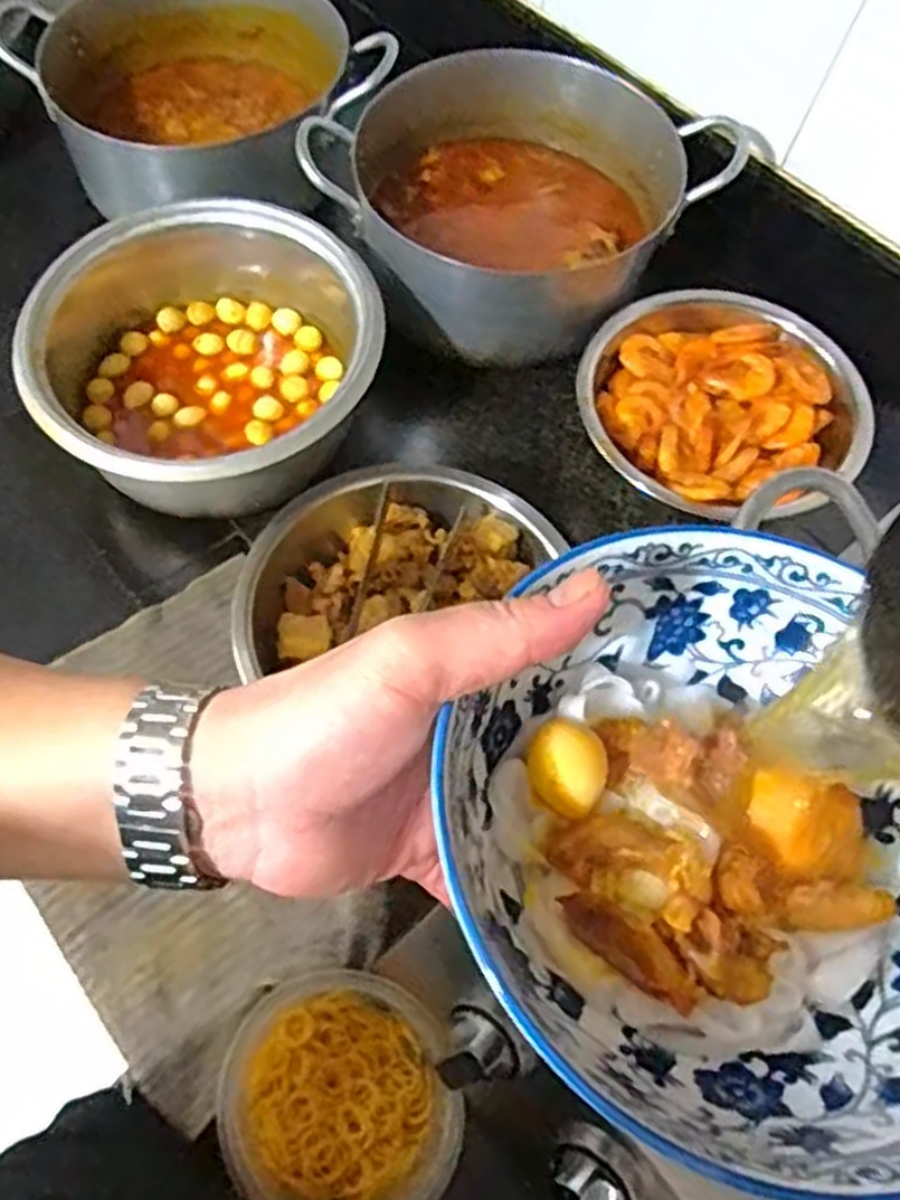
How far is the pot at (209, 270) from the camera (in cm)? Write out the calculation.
Edges: (12, 357), (382, 357)
Actual size ≈ 29.9 cm
Size in the image = 382 − 12 = 370 px
Focal length ≈ 860 px
Distance from the camera = focal length × actual size ÷ size in the image = 860 × 29.9 ÷ 370 = 69.5 cm
